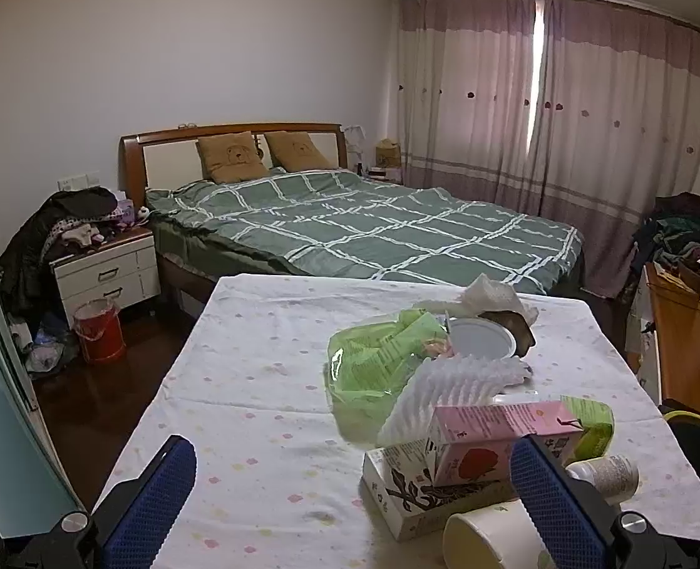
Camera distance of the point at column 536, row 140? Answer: 2894 mm
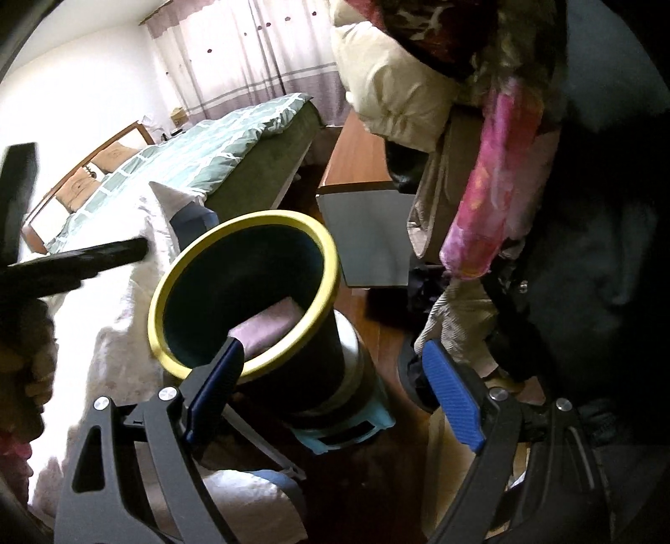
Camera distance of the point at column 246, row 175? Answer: 1050 mm
